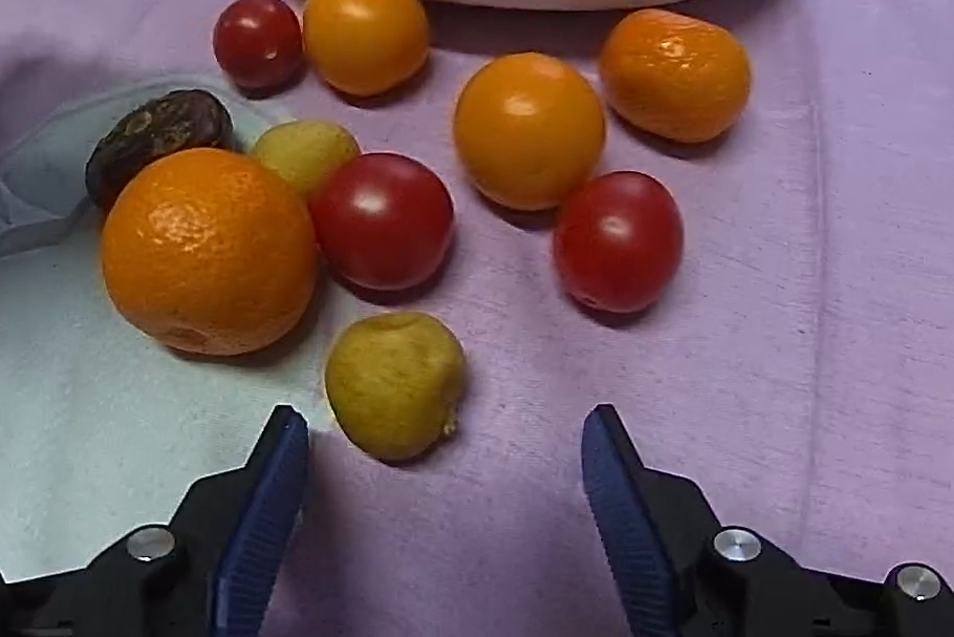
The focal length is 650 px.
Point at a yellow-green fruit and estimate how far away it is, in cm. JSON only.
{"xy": [393, 367], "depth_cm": 11.4}
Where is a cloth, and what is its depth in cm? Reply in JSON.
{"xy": [947, 330], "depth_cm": 13.4}
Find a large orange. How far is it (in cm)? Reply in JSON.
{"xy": [208, 245], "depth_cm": 11.4}
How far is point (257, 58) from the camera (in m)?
0.175
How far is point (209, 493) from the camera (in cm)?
8.8
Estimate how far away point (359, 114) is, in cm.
18.2
